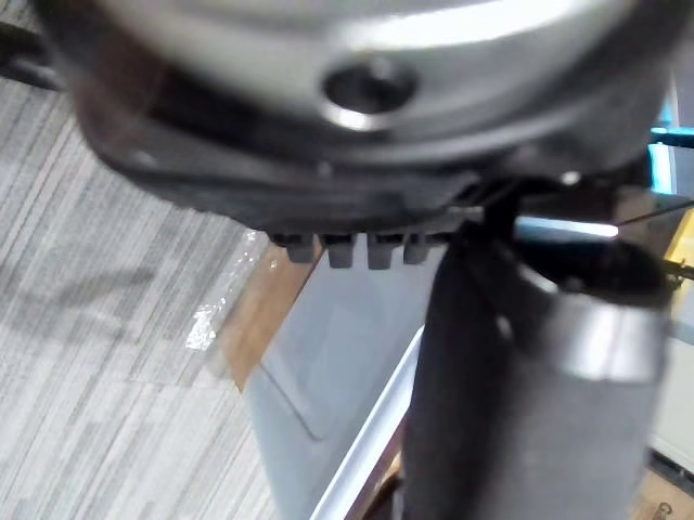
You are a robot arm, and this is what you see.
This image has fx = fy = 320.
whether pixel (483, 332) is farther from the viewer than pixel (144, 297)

Nope

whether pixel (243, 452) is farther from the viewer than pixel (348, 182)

Yep

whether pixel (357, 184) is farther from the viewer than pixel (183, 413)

Nope

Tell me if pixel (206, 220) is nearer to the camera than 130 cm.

Yep

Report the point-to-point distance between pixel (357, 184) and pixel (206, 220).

74 cm

